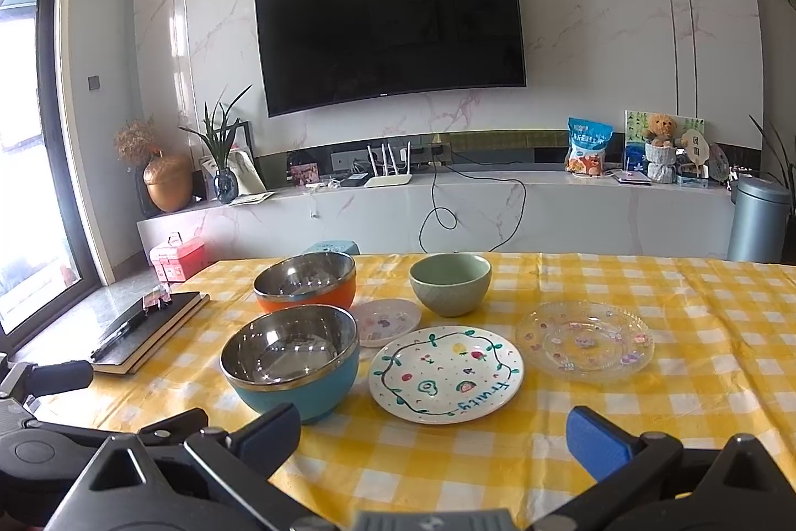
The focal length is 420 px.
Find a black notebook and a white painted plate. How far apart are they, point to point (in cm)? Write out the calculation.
Black notebook: pixel (148, 329), depth ≈ 48.1 cm
White painted plate: pixel (445, 373), depth ≈ 38.6 cm
Gap in the image plane ≈ 41.3 cm
Depth gap = 48.1 - 38.6 = 9.5 cm
Distance = √(gap in the image plane² + depth gap²) = √(41.3² + 9.5²) = 42.4 cm
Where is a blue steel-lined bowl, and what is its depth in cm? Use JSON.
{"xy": [290, 360], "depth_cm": 36.4}
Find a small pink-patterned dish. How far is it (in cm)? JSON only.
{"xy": [385, 320], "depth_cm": 48.5}
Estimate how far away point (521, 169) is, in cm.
171.0
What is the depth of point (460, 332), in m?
0.436
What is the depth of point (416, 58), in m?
1.482
